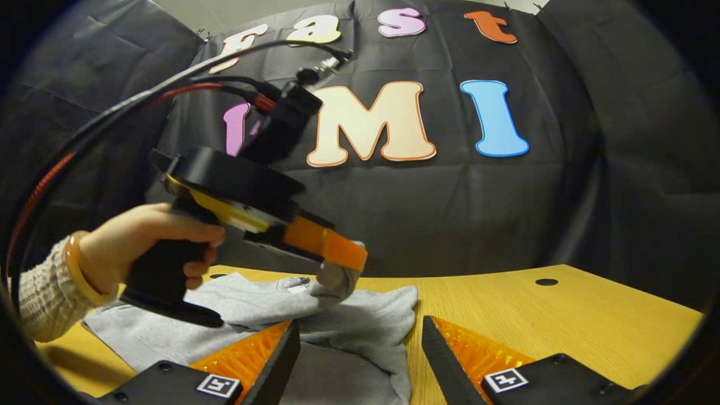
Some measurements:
Question: garment visible? (yes/no)
Answer: Yes.

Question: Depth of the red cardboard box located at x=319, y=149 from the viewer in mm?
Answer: I can't tell, because I don't see any red cardboard box.

